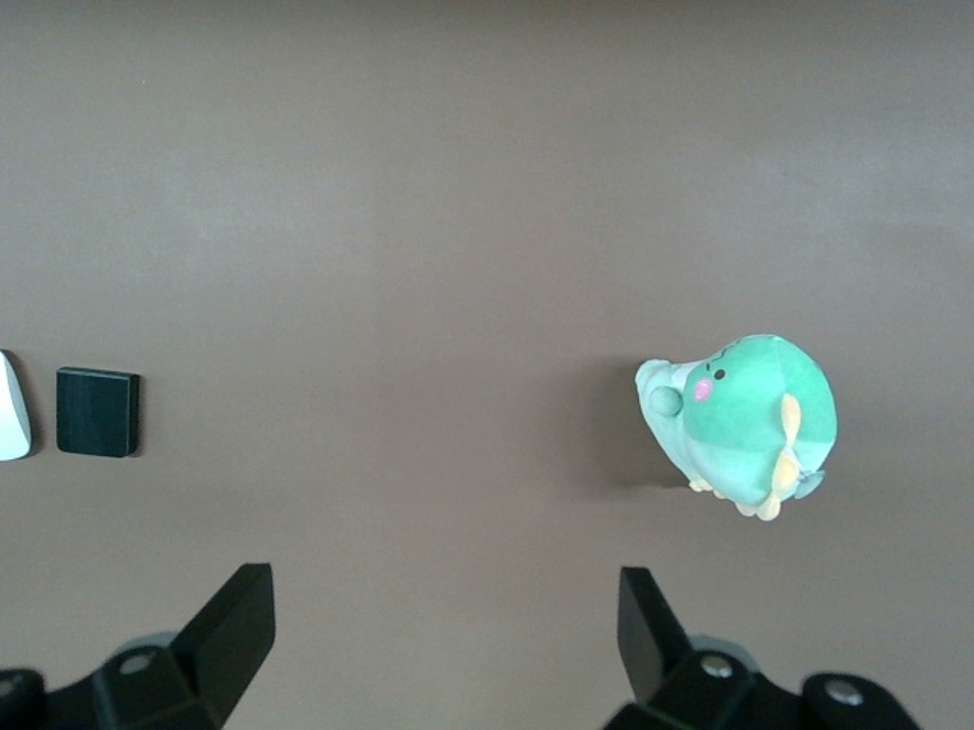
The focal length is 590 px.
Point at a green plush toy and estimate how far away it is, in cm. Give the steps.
Pixel: (741, 417)
Opposite edges: (724, 349), (765, 519)
Apparent size = √((765 − 724)² + (519 − 349)²) = 175 px
Physical size ≈ 12.5 cm
Distance from the camera = focal length × physical size / apparent size = 590 × 12.5 / 175 = 42.1 cm
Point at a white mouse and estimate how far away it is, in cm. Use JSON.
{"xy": [15, 425], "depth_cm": 57.3}
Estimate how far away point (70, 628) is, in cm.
61.7
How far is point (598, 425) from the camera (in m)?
0.580
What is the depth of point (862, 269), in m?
0.557
